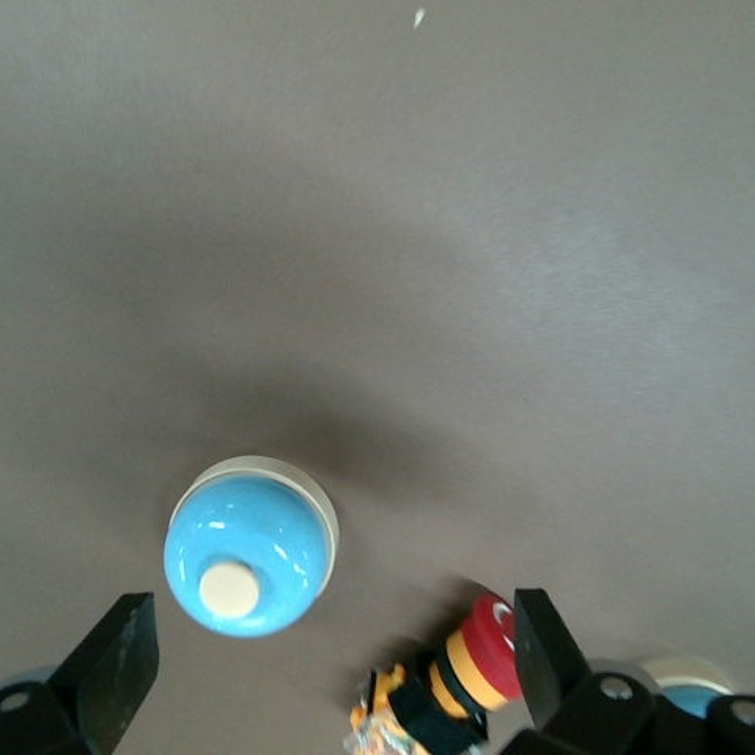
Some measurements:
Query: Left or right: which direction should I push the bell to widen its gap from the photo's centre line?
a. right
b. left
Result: b. left
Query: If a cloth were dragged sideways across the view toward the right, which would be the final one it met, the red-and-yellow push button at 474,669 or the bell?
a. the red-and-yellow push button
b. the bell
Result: a. the red-and-yellow push button
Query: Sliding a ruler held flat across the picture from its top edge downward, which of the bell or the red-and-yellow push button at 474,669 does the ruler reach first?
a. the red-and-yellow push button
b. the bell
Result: b. the bell
